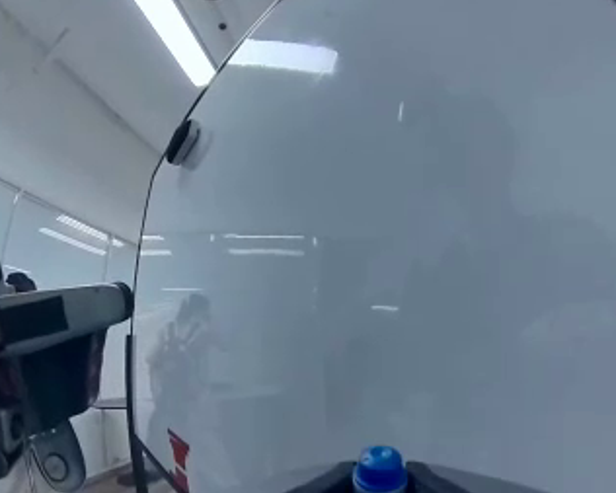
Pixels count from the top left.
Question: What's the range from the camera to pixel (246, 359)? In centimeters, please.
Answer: Roughly 28.3 centimeters

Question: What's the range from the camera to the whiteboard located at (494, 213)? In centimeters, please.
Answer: Roughly 13.1 centimeters

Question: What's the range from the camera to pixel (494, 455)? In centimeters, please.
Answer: Roughly 9.4 centimeters

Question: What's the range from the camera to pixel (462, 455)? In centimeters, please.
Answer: Roughly 10.6 centimeters

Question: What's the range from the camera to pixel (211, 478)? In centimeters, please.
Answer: Roughly 30.9 centimeters

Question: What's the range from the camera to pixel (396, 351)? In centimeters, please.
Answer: Roughly 15.4 centimeters

